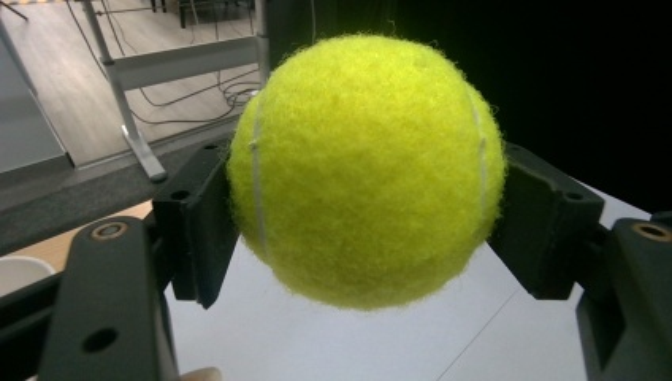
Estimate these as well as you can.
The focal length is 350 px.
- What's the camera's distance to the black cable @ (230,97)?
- 220.2 cm.
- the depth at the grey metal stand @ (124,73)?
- 151.4 cm.
